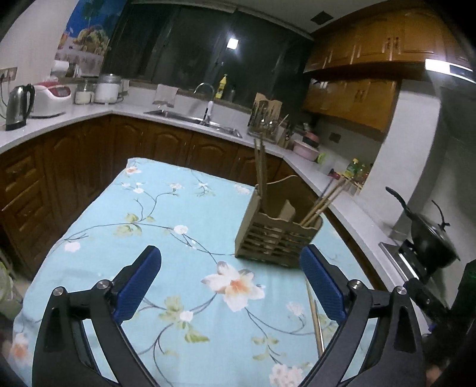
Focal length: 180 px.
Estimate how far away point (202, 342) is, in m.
0.191
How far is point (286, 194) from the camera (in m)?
0.369
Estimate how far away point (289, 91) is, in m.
1.727
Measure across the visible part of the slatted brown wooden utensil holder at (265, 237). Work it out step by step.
Physical size ~ 19.1 cm
Opposite edges: (267, 262), (299, 177)
Size in the image = sqrt((299 - 267)**2 + (262 - 177)**2) = 91 px
